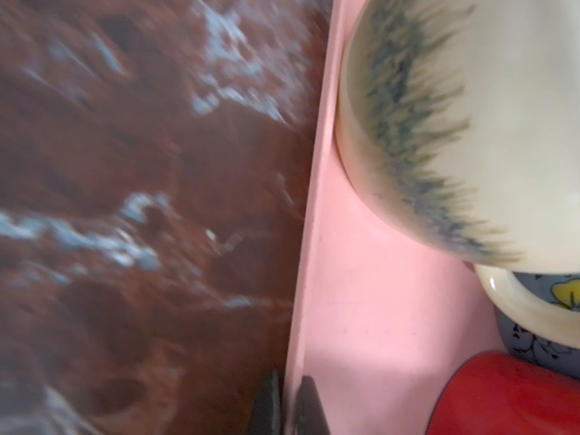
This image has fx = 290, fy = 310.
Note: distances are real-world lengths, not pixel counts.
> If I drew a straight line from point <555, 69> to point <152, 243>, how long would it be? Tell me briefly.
I get 0.094 m.
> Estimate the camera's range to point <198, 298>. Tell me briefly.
I'd estimate 0.090 m.
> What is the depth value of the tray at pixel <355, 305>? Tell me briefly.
That's 0.104 m.
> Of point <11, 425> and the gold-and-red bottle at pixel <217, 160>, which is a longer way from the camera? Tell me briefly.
This photo doesn't show any gold-and-red bottle.
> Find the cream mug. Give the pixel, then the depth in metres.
<513, 100>, 0.048 m
